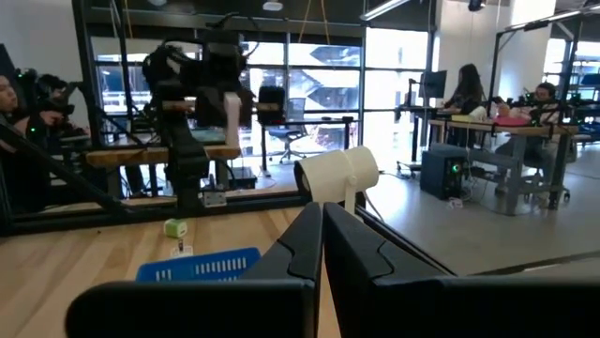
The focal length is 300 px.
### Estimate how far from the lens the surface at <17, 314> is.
1.2ft

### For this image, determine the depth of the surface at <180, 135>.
2.1ft

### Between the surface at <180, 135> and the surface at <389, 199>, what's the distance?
9.5ft

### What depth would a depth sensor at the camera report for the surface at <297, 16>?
13.5ft

